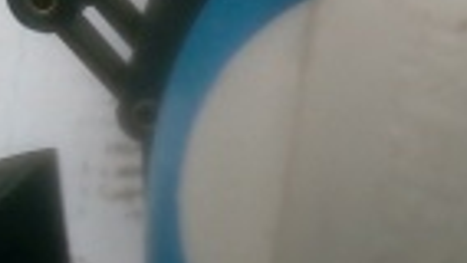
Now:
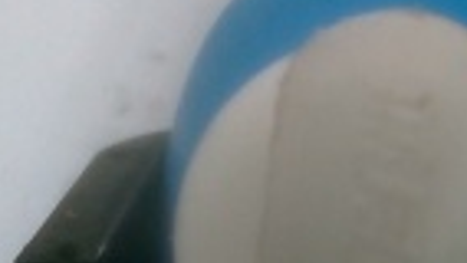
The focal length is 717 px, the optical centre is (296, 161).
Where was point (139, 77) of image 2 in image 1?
hidden
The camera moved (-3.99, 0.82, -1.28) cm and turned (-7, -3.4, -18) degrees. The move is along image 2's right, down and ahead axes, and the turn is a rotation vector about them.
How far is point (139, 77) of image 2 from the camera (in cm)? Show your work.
Match in image 1: hidden, so can't triangulate
Estimated depth ≈ 36.6 cm
